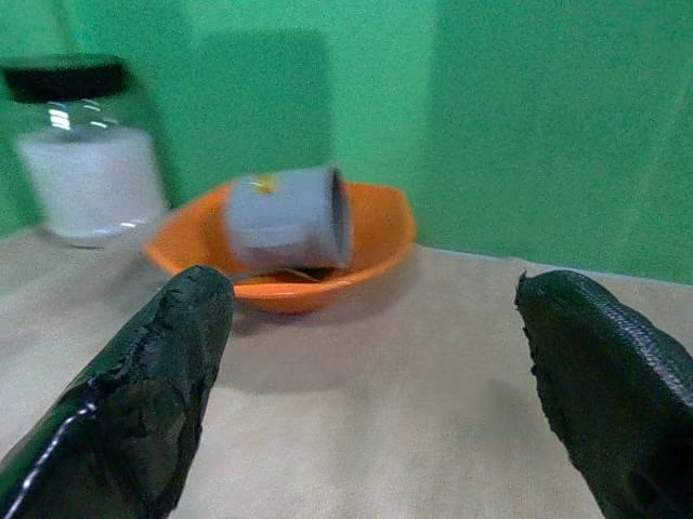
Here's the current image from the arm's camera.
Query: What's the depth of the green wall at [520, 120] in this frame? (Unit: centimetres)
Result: approx. 30.7 cm
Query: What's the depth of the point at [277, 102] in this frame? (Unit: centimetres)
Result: approx. 37.1 cm
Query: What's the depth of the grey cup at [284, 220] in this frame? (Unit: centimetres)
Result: approx. 30.1 cm
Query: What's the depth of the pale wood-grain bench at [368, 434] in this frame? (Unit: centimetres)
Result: approx. 23.0 cm
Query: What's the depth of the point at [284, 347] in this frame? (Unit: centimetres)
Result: approx. 29.0 cm
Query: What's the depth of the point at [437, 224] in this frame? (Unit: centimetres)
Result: approx. 36.1 cm
